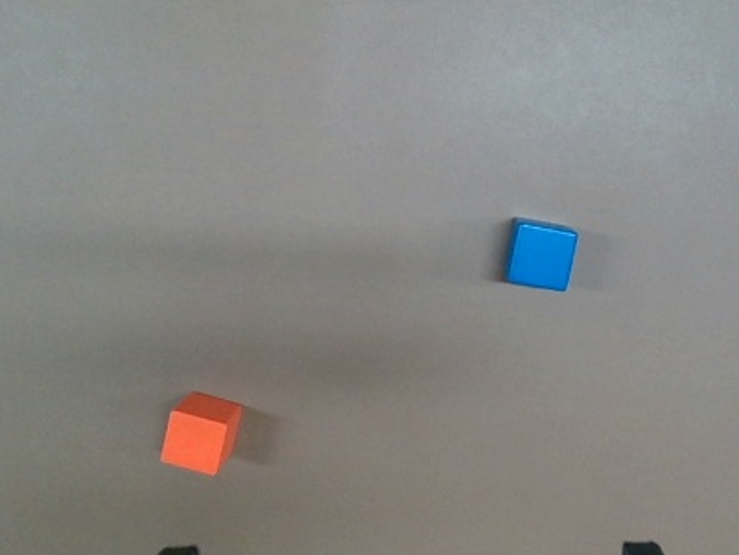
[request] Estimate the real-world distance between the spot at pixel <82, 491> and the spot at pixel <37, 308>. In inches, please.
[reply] approx. 7.1 in
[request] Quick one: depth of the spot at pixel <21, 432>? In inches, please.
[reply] approx. 27.7 in
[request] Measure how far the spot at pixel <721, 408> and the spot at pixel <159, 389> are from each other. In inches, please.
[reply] approx. 20.4 in
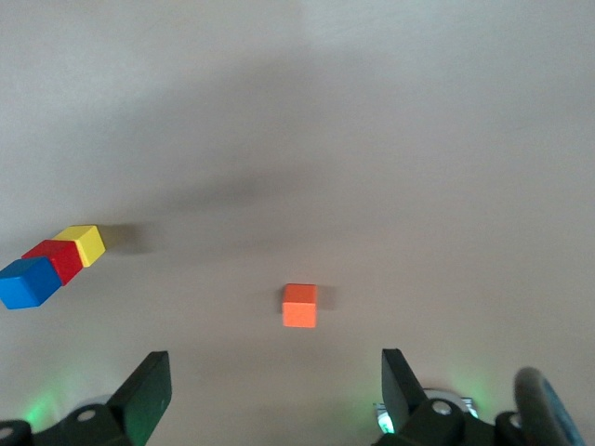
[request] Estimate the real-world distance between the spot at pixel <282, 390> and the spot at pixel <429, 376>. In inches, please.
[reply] approx. 11.6 in
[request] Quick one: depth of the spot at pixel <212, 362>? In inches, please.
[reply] approx. 28.0 in
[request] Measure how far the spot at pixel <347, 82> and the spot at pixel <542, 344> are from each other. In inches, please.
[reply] approx. 22.0 in
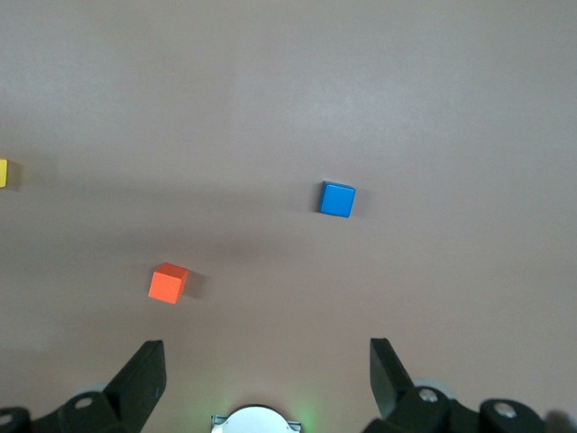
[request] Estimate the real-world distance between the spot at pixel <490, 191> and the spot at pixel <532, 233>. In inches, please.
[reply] approx. 4.6 in
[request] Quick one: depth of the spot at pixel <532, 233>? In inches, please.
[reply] approx. 25.2 in
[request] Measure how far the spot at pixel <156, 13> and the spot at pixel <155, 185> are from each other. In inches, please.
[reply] approx. 11.1 in
